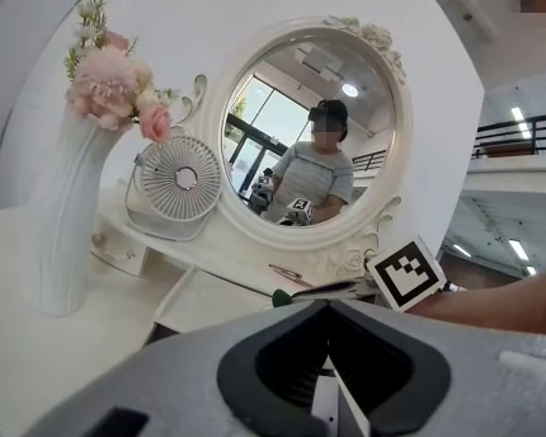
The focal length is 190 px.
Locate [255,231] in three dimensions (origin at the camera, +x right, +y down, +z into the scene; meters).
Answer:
(-0.040, 0.030, 0.449)

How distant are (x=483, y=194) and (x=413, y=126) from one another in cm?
291.0

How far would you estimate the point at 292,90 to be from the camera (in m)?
0.466

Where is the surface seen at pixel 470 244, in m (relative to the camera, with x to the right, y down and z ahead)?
(5.261, 0.831, 3.456)

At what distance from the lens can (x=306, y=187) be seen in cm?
49.8

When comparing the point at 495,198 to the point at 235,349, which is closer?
the point at 235,349

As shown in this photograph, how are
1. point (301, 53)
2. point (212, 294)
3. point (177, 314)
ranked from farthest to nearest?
point (301, 53)
point (212, 294)
point (177, 314)

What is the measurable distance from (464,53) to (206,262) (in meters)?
1.348

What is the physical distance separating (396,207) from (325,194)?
22.6 centimetres

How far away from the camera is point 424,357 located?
4.3 centimetres

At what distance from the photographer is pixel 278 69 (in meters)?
0.437

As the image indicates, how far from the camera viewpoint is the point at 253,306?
31.5 centimetres

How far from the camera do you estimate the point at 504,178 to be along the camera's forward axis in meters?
1.318

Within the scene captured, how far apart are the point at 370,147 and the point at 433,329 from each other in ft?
1.812

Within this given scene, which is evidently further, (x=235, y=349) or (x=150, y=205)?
(x=150, y=205)

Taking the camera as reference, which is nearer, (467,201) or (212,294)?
(212,294)

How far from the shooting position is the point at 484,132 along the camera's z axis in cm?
184.0

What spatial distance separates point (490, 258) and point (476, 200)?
3.133m

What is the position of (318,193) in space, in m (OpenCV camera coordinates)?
(0.118, -0.066, 0.498)

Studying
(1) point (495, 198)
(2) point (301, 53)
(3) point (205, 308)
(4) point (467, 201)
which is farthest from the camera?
(4) point (467, 201)

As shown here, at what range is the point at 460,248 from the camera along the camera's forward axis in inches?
138.96

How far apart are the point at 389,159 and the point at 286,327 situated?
0.575 meters

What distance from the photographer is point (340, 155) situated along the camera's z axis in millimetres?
499
